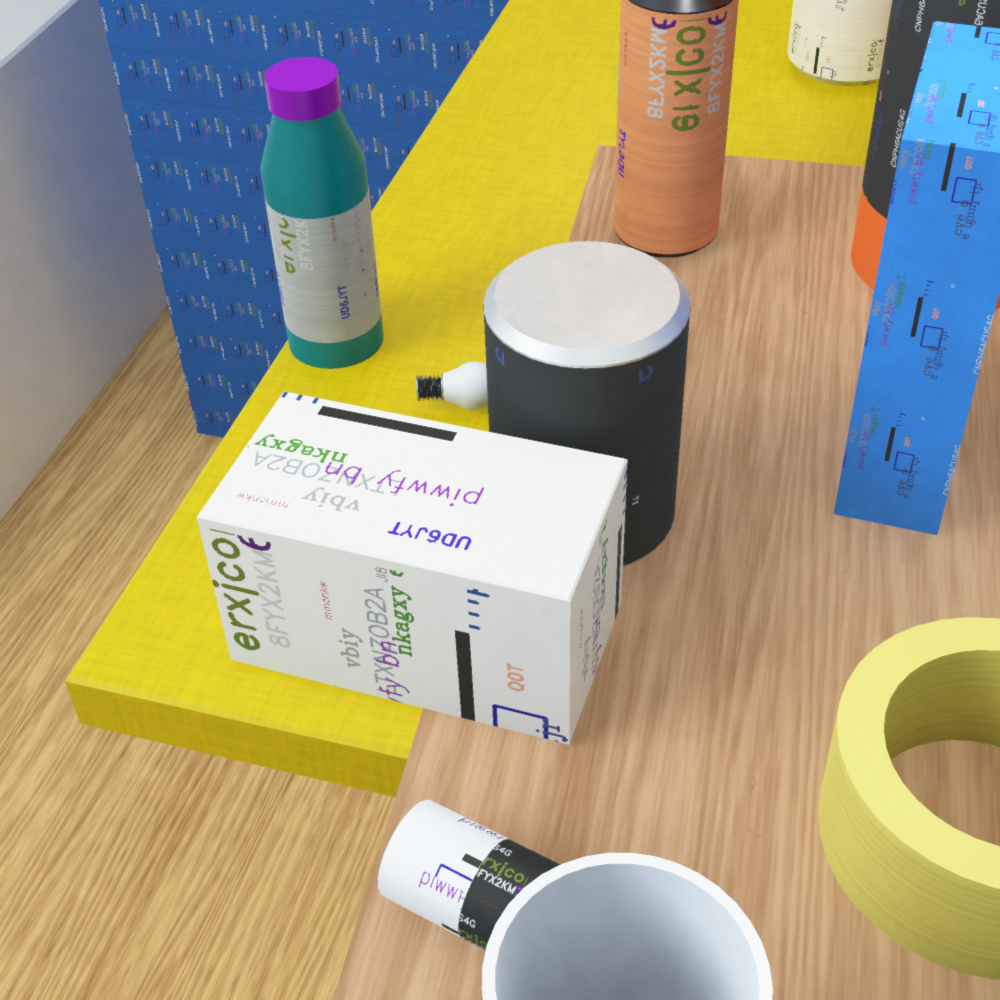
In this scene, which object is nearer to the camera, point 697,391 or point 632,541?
point 632,541

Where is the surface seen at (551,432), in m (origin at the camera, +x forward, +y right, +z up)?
(0.512, 0.018, 0.024)

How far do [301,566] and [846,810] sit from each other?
19.3cm

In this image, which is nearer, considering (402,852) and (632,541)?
(402,852)

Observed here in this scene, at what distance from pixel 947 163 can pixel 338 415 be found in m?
0.225

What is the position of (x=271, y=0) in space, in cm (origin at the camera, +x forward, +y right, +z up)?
(148.1, -23.5, 51.4)

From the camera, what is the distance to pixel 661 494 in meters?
0.548

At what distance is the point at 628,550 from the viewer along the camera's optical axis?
21.84 inches

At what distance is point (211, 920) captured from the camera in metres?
1.424

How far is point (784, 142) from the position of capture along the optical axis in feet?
2.625

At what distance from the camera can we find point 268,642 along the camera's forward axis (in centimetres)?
52.1

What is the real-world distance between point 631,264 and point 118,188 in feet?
5.266

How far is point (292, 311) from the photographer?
64.9 cm

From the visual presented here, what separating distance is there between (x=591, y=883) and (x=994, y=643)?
0.590 ft

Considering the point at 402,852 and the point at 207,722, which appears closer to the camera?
the point at 402,852

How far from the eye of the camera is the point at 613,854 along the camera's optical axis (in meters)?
0.363

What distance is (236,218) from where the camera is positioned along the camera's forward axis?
168.8 centimetres

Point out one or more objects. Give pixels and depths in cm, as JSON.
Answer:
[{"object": "can", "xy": [594, 367], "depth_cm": 48.9}]
